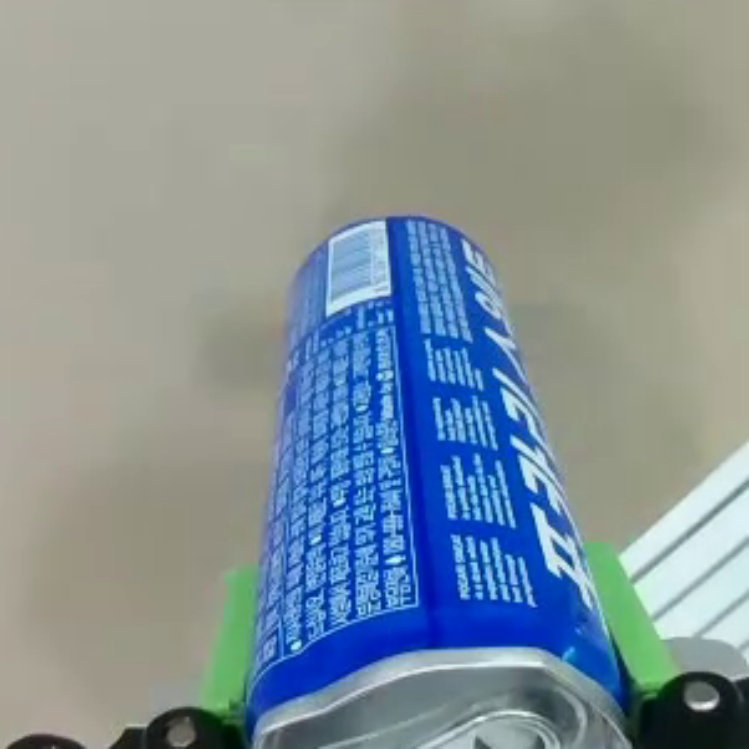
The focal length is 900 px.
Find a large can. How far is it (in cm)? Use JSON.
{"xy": [434, 700], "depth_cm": 9.7}
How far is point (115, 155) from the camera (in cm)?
25.6
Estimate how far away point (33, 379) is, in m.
0.275
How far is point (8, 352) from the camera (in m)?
0.272
